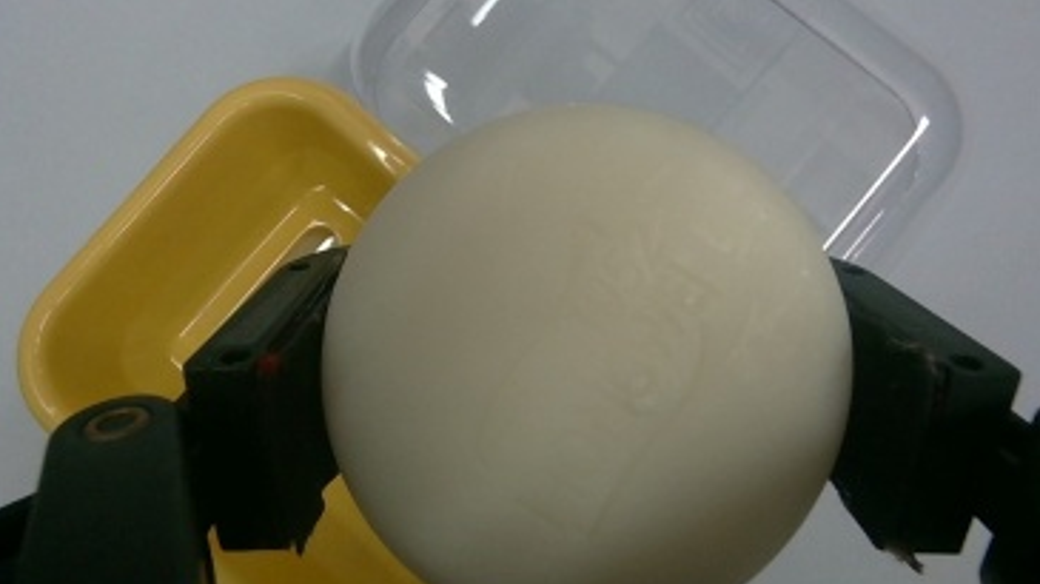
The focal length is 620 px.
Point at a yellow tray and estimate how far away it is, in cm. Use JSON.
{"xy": [263, 189], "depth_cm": 14.8}
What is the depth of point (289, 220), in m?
0.153
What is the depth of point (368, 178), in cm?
13.8
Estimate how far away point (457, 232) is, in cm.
7.1
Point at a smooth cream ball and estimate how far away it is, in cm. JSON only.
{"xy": [588, 366], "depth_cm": 6.6}
